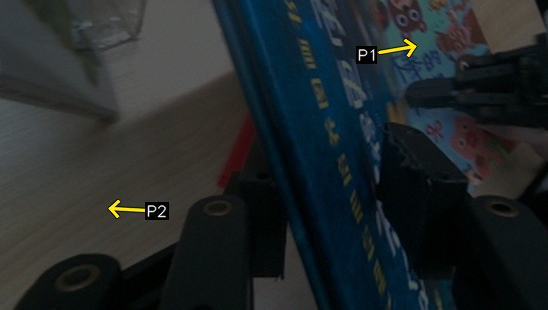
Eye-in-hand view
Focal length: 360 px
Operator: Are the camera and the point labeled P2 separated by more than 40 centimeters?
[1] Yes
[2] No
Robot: [2]
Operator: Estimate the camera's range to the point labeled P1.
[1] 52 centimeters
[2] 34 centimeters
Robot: [2]
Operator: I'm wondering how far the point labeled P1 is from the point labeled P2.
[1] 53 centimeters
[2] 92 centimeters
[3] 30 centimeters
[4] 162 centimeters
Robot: [3]
